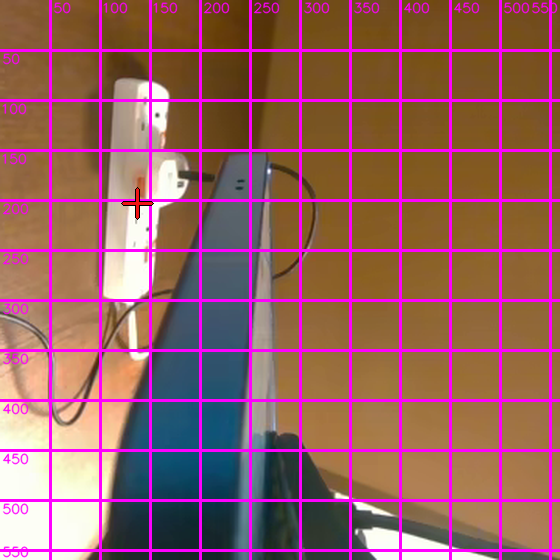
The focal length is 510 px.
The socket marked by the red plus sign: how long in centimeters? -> 20.5 cm.
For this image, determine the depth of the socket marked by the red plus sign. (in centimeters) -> 44.6 cm.
